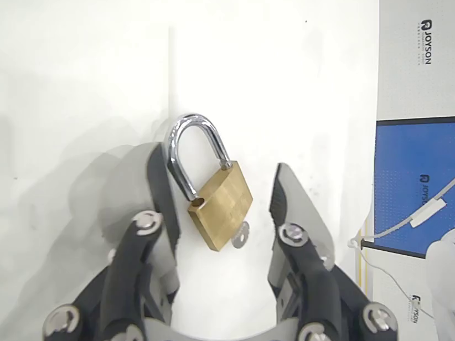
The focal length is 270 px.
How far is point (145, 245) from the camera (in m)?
0.09
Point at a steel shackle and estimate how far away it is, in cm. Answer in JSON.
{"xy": [190, 119], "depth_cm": 14.1}
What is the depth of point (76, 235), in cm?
10.8
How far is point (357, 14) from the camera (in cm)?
38.3
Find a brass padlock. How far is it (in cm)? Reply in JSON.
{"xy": [220, 207], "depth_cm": 15.3}
